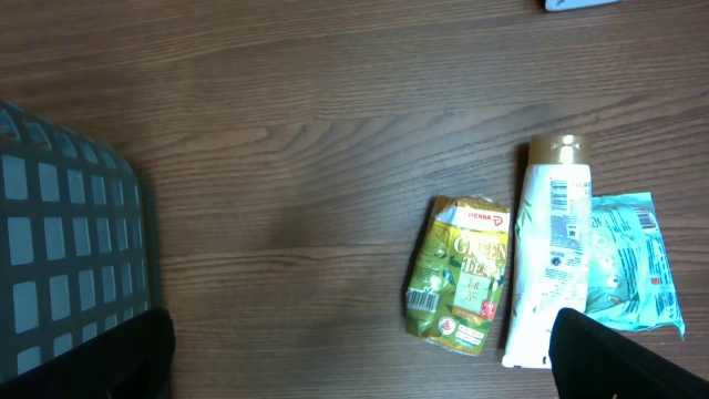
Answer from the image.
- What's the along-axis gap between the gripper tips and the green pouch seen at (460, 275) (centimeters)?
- Estimated 17.9 centimeters.
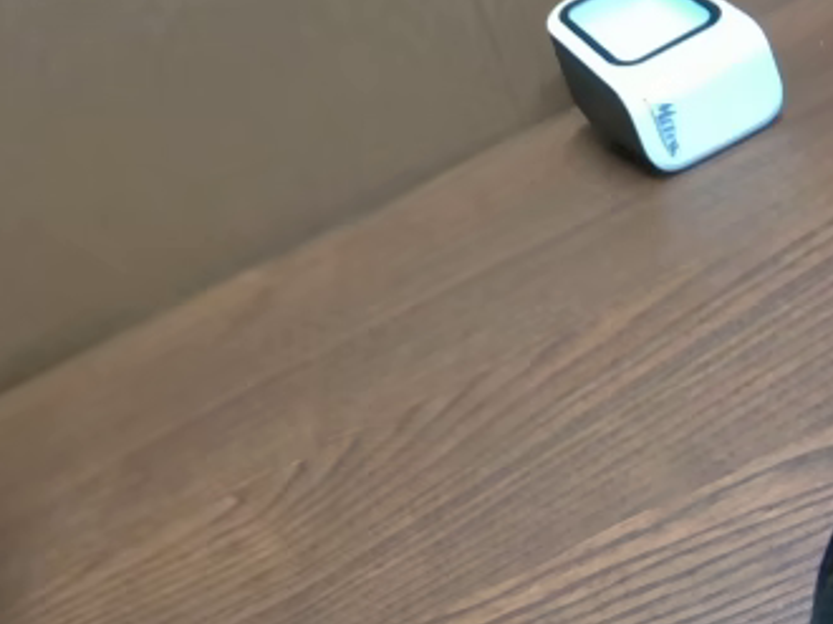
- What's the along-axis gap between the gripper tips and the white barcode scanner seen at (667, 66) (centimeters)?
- Estimated 39.6 centimeters.
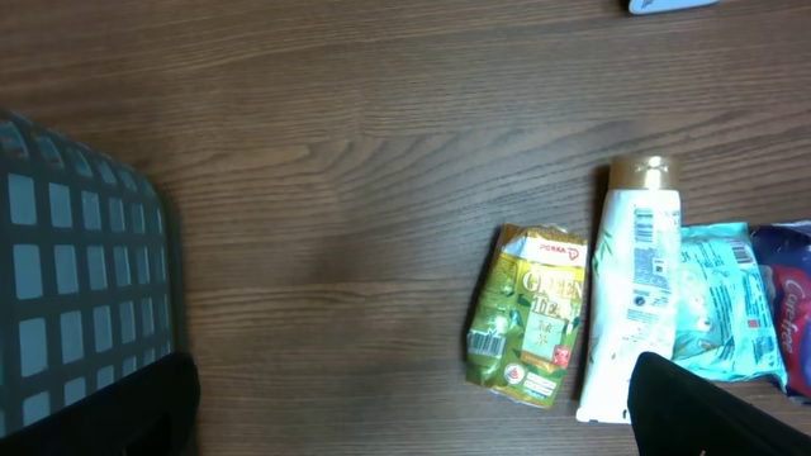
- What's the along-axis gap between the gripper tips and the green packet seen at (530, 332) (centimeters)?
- Estimated 17.7 centimeters.
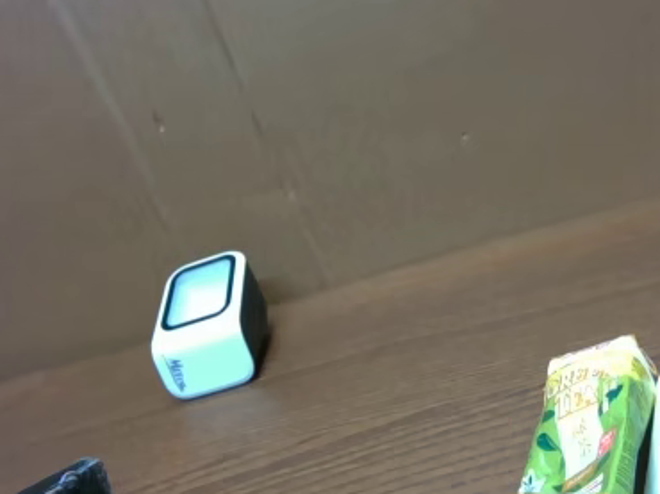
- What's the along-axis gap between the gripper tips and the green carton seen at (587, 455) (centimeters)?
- Estimated 13.7 centimeters.
